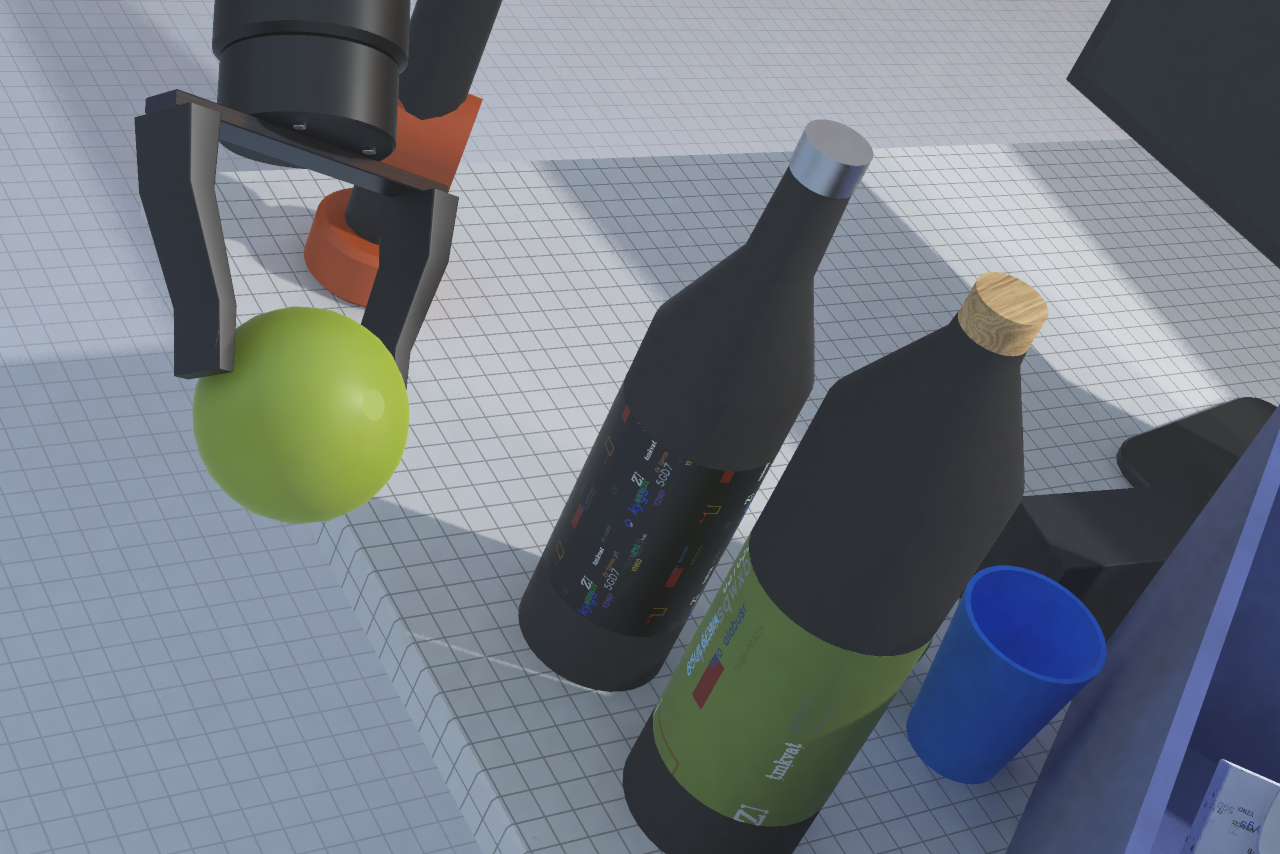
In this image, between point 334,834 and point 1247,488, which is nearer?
point 1247,488

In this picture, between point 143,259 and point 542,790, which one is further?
point 143,259

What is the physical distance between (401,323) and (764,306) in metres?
0.180

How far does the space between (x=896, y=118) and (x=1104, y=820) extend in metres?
2.113

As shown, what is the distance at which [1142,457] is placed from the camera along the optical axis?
4.405 feet

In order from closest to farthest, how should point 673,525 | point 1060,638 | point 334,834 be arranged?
point 673,525
point 1060,638
point 334,834

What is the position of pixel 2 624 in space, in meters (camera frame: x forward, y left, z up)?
(1.772, 0.507, -0.157)

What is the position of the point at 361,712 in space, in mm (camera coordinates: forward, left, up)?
(1836, 230, -235)

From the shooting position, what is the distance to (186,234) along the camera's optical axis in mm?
744

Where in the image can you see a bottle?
(691, 435)

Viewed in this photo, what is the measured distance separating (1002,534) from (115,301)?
3.834 ft

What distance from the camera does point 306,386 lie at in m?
0.742

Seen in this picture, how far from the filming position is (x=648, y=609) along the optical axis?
1020 millimetres

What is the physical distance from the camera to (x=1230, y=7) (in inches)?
51.44

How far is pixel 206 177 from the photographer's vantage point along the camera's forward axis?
74.2cm

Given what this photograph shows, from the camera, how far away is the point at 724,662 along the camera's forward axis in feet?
3.071

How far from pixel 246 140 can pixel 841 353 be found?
2.006 feet

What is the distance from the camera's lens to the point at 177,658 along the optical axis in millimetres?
1809
